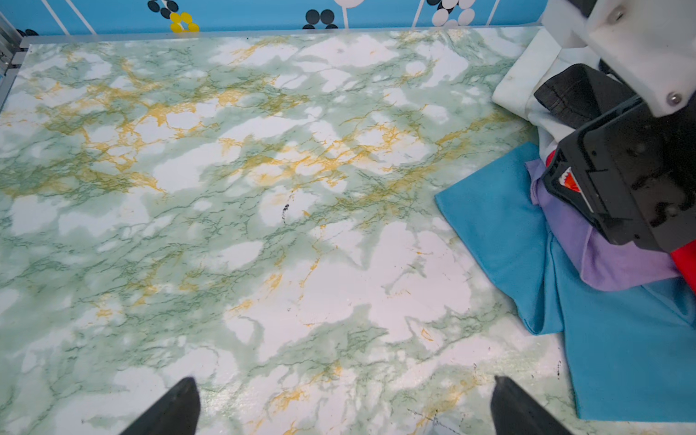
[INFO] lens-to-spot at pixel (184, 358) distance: 10.3 inches.
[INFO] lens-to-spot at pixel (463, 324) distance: 11.3 inches.
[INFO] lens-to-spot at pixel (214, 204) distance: 12.5 inches.
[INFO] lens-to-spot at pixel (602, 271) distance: 11.3 inches.
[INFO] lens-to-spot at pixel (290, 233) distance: 12.2 inches.
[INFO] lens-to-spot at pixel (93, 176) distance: 12.7 inches.
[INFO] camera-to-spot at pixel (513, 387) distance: 3.4 inches.
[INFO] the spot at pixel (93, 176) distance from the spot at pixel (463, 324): 15.8 inches.
